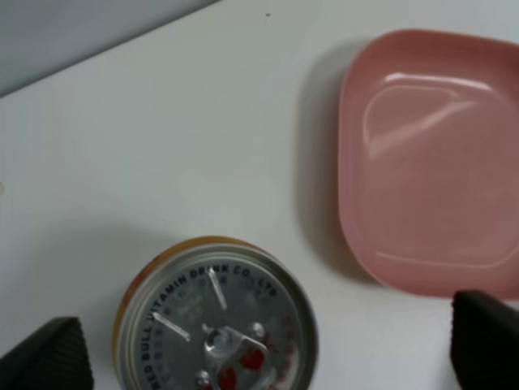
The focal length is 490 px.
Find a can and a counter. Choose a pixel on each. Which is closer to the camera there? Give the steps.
Can: pixel (215, 326), depth ≈ 14.2 cm
Counter: pixel (163, 121), depth ≈ 23.4 cm
Comparison: 14.2 < 23.4
Closer to the camera: can
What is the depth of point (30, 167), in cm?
21.6
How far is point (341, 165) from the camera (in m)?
0.244
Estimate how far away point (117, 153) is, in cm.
22.6
